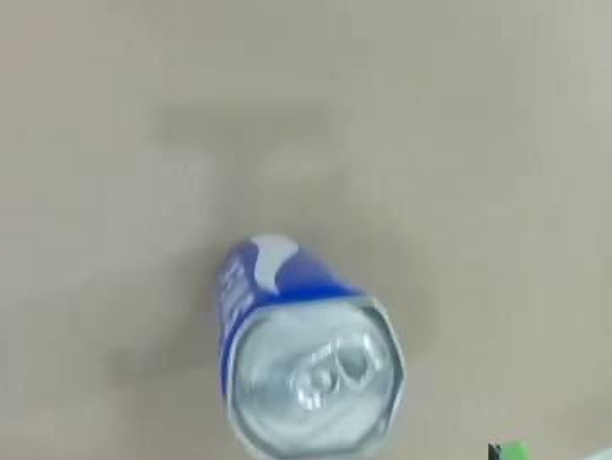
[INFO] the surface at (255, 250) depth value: 9.8 inches
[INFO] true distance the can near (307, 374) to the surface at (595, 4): 12.5 inches
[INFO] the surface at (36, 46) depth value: 10.1 inches
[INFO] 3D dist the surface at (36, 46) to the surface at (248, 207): 5.0 inches
